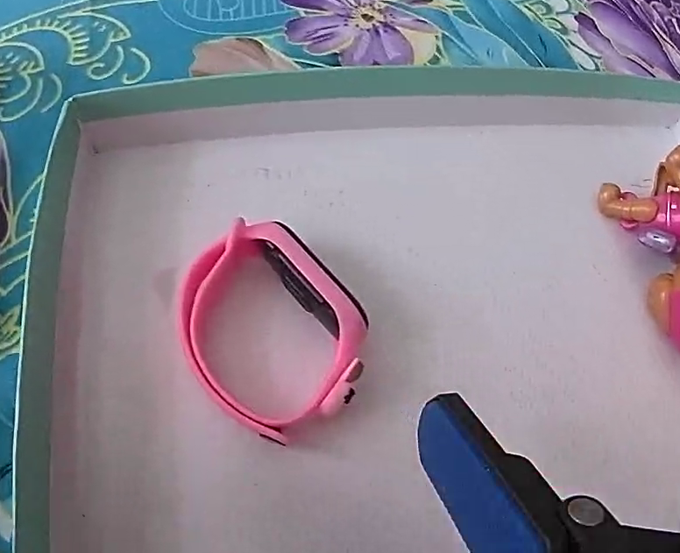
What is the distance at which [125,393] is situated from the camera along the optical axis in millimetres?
152

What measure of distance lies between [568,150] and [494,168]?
0.139ft

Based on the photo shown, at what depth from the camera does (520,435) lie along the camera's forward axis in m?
0.16

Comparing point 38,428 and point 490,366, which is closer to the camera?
point 38,428

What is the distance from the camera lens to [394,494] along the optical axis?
5.97 inches

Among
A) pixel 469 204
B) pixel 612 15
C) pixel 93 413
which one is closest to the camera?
pixel 93 413

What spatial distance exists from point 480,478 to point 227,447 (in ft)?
0.28

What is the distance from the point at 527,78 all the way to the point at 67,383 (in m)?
0.20

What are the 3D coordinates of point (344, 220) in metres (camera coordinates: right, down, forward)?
(0.002, -0.019, 0.188)

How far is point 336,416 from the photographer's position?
159mm

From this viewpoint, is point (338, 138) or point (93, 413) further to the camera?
point (338, 138)

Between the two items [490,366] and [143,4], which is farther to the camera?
[143,4]

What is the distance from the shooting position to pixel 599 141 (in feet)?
0.73

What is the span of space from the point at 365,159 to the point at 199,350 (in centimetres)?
9.8

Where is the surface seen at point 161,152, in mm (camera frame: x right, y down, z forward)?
(-66, -47, 190)

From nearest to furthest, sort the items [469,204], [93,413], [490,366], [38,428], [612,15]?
1. [38,428]
2. [93,413]
3. [490,366]
4. [469,204]
5. [612,15]

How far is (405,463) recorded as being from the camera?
156 mm

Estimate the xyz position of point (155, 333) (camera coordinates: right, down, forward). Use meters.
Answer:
(-0.058, 0.018, 0.162)

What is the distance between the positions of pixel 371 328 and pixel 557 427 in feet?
0.24

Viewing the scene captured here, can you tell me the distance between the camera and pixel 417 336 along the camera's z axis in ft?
0.57

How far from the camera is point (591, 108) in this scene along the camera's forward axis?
0.22 meters

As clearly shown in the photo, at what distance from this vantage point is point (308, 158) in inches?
7.78

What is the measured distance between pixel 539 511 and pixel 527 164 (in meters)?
0.16
